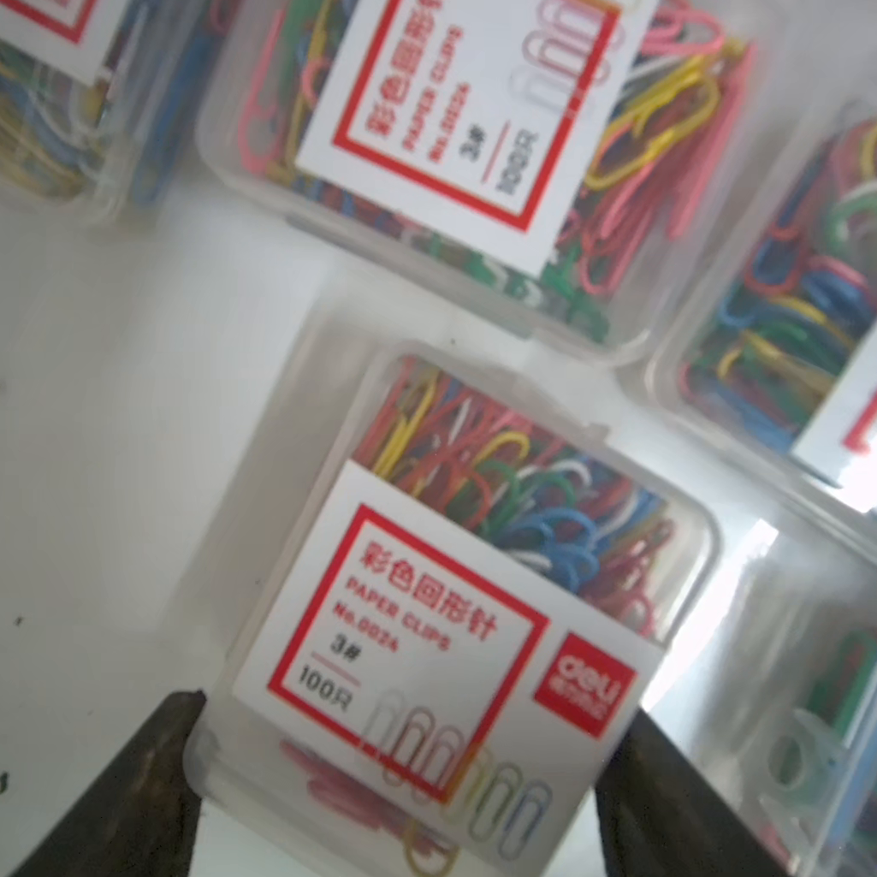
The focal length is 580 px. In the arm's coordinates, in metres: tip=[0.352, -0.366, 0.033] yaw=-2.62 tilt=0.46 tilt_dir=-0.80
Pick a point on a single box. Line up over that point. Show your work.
Single box: at (469, 596)
Going straight down, the gripper lands at: (396, 724)
Gap right in the picture ≈ 0.011 m
Gap up in the picture ≈ 0.026 m
Picture right, in the arm's axes = (cos(yaw), sin(yaw)) = (cos(-2.62), sin(-2.62)) = (-0.867, -0.498)
Picture up, in the arm's axes = (-sin(yaw), cos(yaw)) = (0.498, -0.867)
Move = gap right · picture right + gap up · picture up = 0.011 · (-0.867, -0.498) + 0.026 · (0.498, -0.867) = (0.003, -0.028) m
Goal = tip + move = (0.352, -0.366) + (0.003, -0.028) = (0.355, -0.394) m
Distance to move = √(0.003² + (-0.028)²) = 0.028 m
Lined up before moving (within 0.02 m)? 0.028 ≥ 0.02, so no
